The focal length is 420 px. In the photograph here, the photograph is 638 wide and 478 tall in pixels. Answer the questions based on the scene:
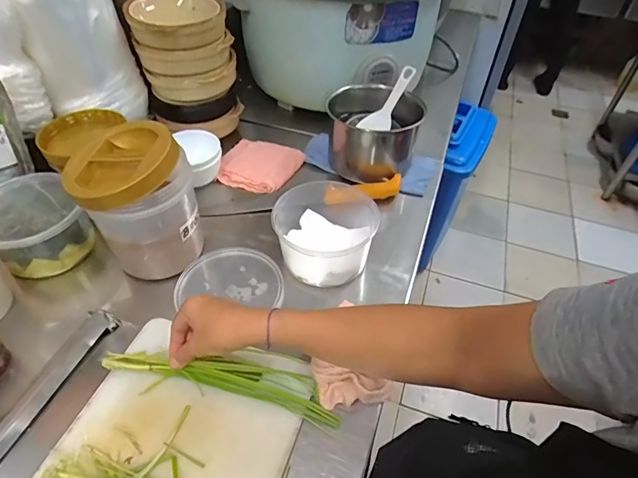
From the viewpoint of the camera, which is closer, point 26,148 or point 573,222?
point 26,148

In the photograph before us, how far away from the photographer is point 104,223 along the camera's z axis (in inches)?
20.73

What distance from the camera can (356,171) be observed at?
792 mm

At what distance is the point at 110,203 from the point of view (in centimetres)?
49.6

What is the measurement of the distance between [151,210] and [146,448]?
0.873 feet

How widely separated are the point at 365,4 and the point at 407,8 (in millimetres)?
102

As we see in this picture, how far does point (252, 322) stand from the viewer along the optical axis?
0.44 metres

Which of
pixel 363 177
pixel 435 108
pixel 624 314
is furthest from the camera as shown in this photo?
pixel 435 108

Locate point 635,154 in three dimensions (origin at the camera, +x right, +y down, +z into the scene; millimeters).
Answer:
(1726, -463, 2317)

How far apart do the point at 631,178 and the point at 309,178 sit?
2.38 metres

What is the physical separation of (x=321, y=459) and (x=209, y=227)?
0.40 metres

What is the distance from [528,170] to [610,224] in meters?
0.52

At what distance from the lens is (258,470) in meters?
0.43

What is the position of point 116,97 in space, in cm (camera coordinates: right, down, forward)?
(-33.8, -23.7, 71.0)

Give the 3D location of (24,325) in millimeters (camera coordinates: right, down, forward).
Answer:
(-444, 130, 640)

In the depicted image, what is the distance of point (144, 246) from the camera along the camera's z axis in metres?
0.57

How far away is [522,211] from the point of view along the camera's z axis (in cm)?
222.3

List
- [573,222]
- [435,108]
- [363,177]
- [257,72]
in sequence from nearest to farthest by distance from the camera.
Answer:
[363,177]
[257,72]
[435,108]
[573,222]

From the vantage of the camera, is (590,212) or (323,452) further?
(590,212)

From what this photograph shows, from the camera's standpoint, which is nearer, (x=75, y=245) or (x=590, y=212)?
(x=75, y=245)

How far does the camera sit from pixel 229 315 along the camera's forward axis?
44.6 centimetres

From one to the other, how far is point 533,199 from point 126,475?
7.780ft

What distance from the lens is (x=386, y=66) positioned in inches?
32.97
